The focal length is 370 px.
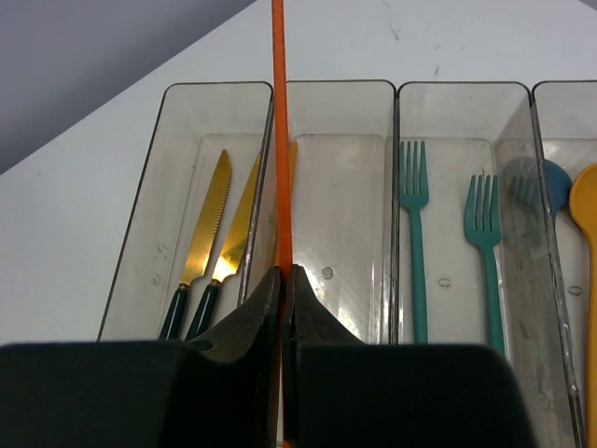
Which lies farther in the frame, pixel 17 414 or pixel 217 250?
pixel 217 250

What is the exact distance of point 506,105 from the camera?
235 millimetres

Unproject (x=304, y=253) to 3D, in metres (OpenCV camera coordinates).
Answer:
(0.003, 0.019, 0.261)

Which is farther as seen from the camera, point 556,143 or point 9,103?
point 9,103

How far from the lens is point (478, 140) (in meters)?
0.270

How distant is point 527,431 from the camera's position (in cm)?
3.0

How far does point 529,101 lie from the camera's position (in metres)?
0.217

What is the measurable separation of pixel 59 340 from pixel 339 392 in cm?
30.2

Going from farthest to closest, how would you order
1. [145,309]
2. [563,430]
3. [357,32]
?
[357,32] → [145,309] → [563,430]

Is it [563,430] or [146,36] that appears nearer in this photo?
[563,430]

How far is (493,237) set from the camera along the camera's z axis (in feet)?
0.799

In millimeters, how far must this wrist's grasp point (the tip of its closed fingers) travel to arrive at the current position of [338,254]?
113

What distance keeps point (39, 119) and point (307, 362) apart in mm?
410

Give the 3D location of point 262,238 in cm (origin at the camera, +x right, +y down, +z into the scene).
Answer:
(-2.3, 0.7, 22.5)

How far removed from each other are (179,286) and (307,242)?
0.095 m

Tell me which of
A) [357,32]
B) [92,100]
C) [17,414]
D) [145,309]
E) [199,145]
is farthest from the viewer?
[92,100]

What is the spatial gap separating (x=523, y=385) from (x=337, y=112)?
0.691 feet

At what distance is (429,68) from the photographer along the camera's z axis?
11.94 inches

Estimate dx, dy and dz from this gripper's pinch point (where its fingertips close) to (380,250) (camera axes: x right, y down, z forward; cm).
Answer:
(6.0, -0.3, 10.6)

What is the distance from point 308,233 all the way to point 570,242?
6.85 inches

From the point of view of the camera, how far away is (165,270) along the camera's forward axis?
0.264 m

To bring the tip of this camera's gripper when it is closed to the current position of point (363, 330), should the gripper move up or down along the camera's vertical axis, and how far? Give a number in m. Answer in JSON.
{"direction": "down", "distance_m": 0.048}

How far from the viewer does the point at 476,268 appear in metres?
0.242

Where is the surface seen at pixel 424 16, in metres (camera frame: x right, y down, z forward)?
(0.110, -0.186, 0.324)

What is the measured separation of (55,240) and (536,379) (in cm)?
35.0

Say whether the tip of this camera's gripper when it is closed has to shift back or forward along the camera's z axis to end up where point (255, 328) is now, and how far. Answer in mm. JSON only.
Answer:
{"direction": "back", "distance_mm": 65}

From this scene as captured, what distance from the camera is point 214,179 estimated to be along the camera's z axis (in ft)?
0.944
